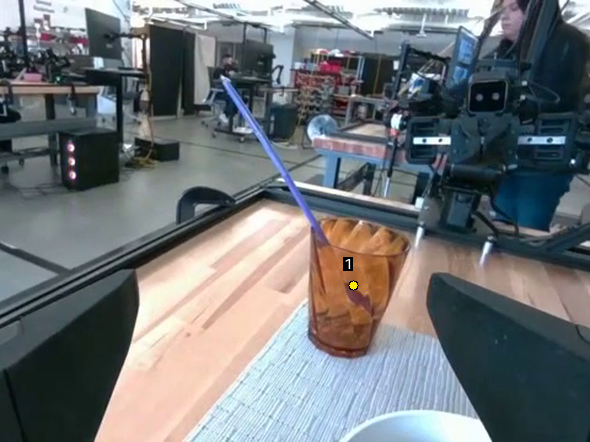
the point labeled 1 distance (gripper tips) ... 25.4 cm
